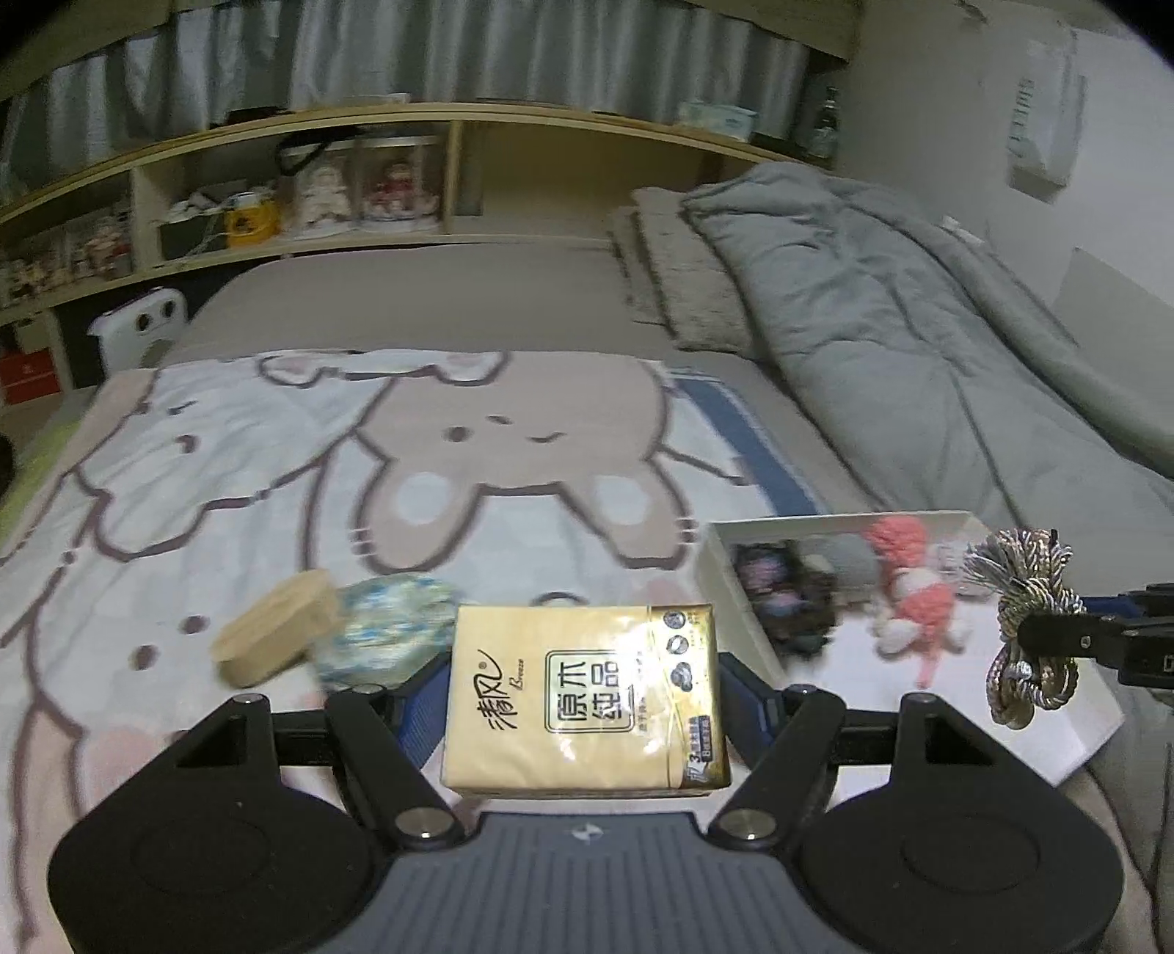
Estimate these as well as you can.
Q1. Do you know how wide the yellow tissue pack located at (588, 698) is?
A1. 6.4 cm

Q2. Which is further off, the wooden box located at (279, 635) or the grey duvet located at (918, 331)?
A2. the grey duvet

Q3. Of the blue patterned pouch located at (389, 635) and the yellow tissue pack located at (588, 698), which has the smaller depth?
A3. the yellow tissue pack

